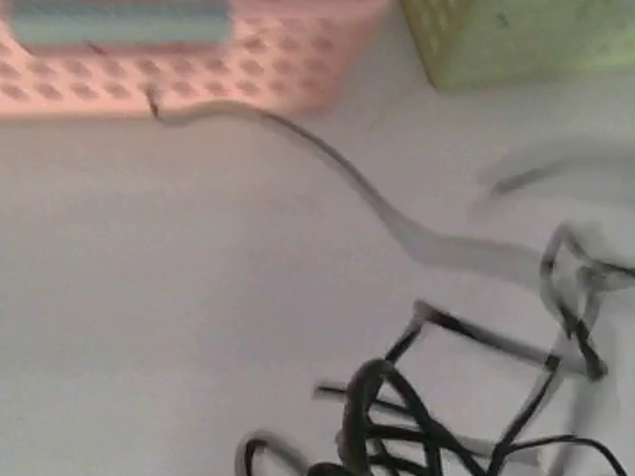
point-to-point distance the surface at <74, 211>–the surface at <518, 423> (cm): 22
point-to-point distance the surface at <530, 451>–the surface at <66, 132> (cm): 25
point-to-point distance the surface at <630, 334>–the surface at <609, 464> (cm): 6
viewer distance to the surface at <484, 332> (cm): 32
measured depth of the surface at <530, 451> (cm): 30
the surface at <74, 211> distance from lens (cm): 31
